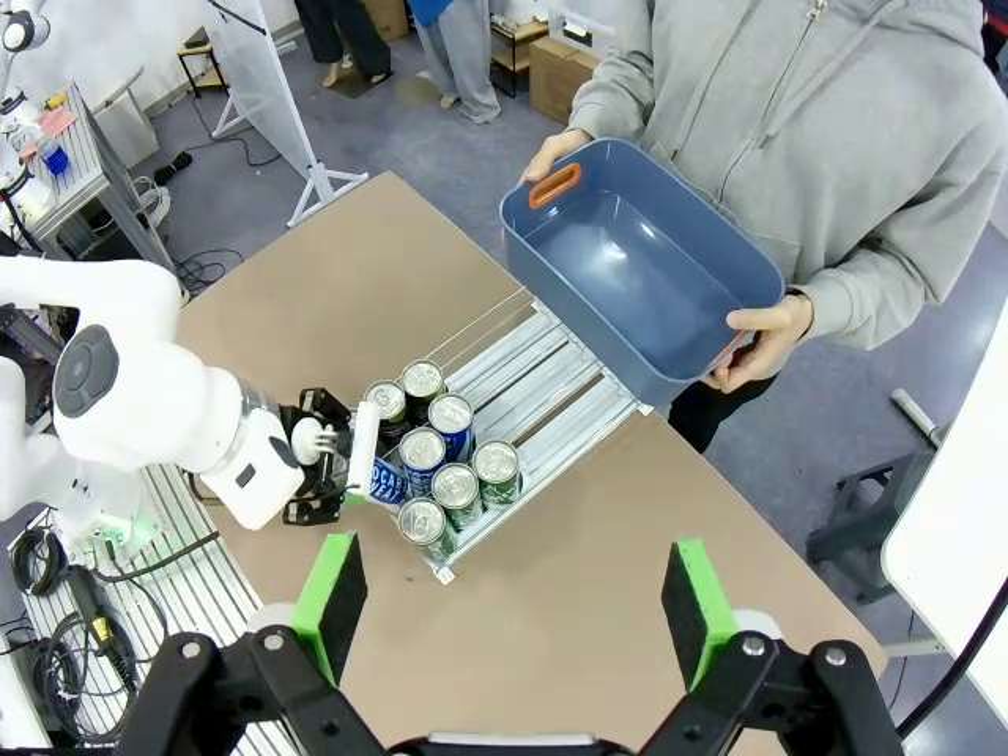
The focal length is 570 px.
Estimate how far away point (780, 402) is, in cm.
176.8
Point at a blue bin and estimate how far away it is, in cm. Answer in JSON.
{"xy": [621, 251], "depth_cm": 67.1}
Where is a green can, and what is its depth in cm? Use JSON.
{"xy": [495, 460], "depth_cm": 62.2}
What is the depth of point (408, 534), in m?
0.588
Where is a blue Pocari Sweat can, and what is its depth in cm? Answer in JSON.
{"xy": [449, 410], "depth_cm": 64.9}
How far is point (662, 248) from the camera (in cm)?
65.4
